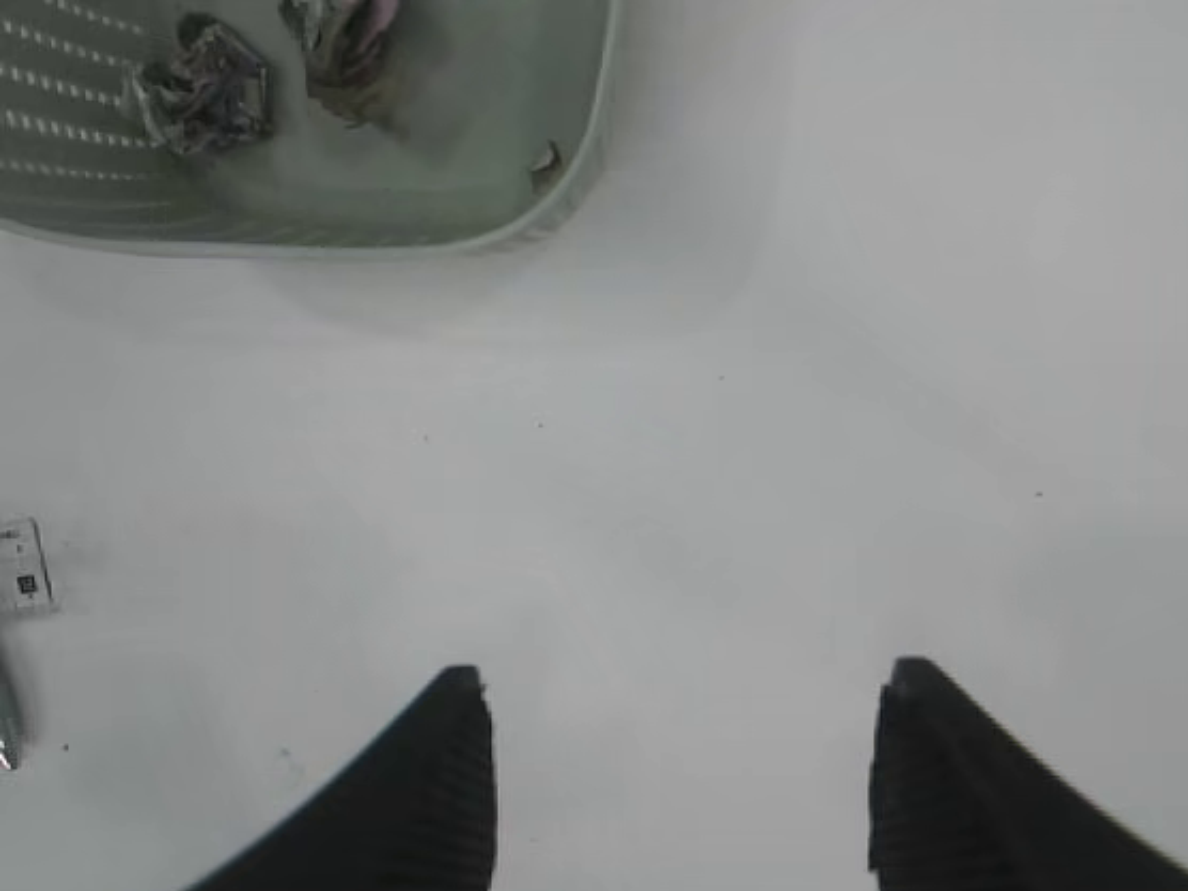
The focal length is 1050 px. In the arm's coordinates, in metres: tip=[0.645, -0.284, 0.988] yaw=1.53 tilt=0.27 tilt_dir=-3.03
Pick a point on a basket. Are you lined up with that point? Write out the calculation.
Basket: at (509, 73)
Going straight down, the gripper lands at: (693, 451)
Error right in the picture ≈ -0.052 m
Error up in the picture ≈ 0.109 m
Picture right, in the arm's axes = (cos(yaw), sin(yaw)) = (cos(1.53), sin(1.53)) = (0.041, 0.999)
Picture up, in the arm's axes = (-sin(yaw), cos(yaw)) = (-0.999, 0.041)
Move = error right * picture right + error up * picture up = -0.052 * (0.041, 0.999) + 0.109 * (-0.999, 0.041) = (-0.111, -0.047) m
Target = tip + move = (0.645, -0.284) + (-0.111, -0.047) = (0.534, -0.331) m
Length of the move = sqrt((-0.111)^2 + (-0.047)^2) = 0.121 m
Lined up (within 0.02 m)? 0.121 >= 0.02, so no
